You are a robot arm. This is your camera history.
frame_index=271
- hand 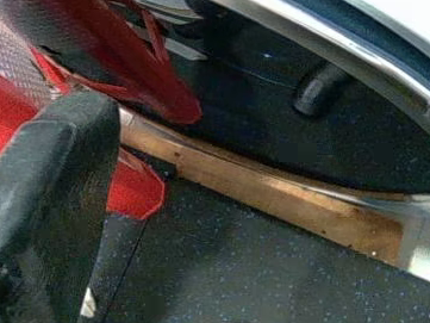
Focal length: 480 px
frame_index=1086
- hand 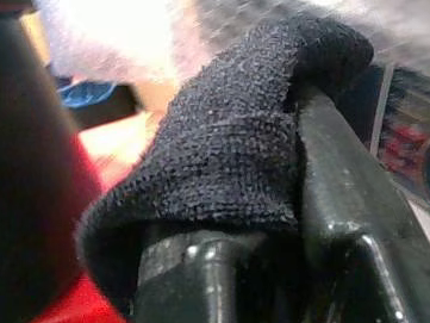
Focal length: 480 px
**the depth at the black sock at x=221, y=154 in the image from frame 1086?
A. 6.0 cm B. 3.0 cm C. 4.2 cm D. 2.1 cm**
A

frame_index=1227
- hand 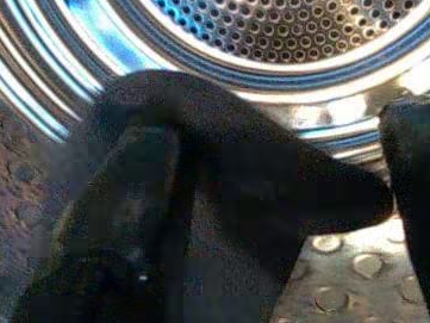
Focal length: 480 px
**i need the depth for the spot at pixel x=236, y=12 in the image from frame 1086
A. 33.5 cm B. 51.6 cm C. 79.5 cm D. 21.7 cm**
D

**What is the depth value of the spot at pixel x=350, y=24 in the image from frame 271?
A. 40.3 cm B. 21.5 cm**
B

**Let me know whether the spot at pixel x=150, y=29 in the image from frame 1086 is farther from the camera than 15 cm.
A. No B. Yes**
B

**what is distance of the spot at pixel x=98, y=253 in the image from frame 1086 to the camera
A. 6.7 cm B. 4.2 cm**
A

